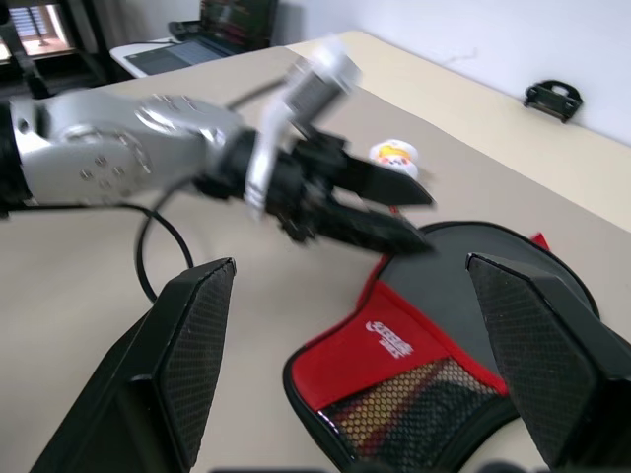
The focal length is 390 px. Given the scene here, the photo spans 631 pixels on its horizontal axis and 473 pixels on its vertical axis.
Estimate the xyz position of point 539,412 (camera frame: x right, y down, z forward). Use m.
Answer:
(0.044, 0.034, 0.073)

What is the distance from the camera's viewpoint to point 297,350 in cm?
29.0

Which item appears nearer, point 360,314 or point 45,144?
point 45,144

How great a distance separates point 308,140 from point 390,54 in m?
0.648

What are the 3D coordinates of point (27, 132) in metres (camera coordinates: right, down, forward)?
(-0.155, -0.057, 0.202)

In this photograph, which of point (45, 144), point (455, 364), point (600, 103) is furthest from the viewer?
point (600, 103)

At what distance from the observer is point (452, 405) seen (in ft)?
0.868

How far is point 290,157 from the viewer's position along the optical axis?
0.249 m

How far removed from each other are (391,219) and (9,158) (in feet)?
0.721

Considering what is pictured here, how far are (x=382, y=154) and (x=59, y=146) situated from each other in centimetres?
34.7

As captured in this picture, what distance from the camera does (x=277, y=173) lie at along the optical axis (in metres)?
0.239

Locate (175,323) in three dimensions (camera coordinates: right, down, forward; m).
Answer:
(-0.025, 0.016, 0.069)

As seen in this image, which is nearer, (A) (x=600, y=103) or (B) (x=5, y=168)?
(B) (x=5, y=168)

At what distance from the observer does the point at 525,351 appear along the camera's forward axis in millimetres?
77

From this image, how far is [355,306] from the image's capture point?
32.7 centimetres

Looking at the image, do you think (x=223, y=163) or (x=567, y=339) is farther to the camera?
(x=223, y=163)

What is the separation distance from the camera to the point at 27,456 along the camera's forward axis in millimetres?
231

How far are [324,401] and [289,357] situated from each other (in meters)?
0.046

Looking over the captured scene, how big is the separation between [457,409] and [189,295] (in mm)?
249

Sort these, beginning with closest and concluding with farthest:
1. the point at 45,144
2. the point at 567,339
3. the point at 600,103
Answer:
1. the point at 567,339
2. the point at 45,144
3. the point at 600,103

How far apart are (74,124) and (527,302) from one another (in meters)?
0.231

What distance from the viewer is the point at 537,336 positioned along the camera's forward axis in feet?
0.240

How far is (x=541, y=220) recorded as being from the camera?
1.398 ft
